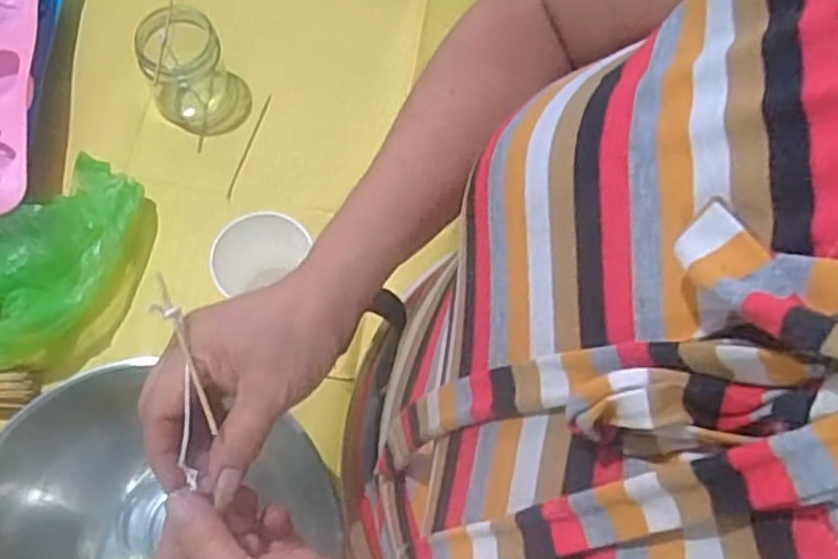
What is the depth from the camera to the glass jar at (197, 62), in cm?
64.9
